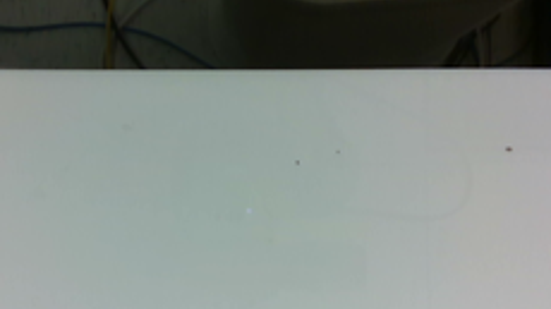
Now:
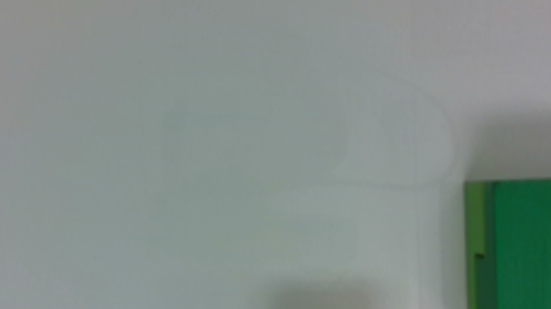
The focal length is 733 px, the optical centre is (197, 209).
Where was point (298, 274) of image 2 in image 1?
out of view
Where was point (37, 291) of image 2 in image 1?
out of view
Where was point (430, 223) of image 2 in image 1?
out of view
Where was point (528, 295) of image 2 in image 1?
out of view
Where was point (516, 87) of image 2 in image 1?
out of view
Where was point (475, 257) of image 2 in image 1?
out of view
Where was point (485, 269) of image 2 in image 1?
out of view
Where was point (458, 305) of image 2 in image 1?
out of view
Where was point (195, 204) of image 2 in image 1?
out of view
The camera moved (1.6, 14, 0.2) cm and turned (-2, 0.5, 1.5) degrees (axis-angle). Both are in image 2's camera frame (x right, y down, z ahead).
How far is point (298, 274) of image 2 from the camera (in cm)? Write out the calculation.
Same point in image 1: out of view, so can't triangulate
Depth by eye ≈ 29.4 cm
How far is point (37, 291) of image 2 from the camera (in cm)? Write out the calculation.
Same point in image 1: out of view, so can't triangulate
Depth by eye ≈ 29.3 cm
